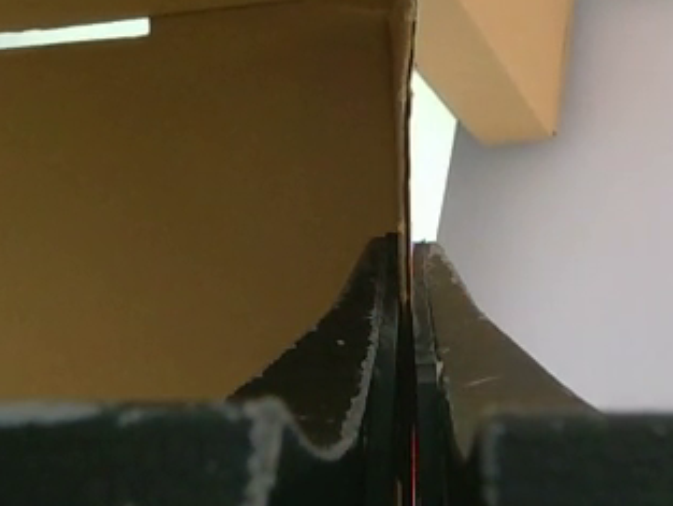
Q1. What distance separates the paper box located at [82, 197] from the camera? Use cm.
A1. 21

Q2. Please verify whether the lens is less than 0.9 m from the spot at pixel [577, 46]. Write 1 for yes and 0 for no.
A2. 1

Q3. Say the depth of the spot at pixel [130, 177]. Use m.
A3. 0.20

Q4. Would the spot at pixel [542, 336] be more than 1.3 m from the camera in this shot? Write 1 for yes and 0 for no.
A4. 0

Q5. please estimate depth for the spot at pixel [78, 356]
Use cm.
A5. 22

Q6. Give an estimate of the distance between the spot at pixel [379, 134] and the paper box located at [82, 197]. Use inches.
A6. 3

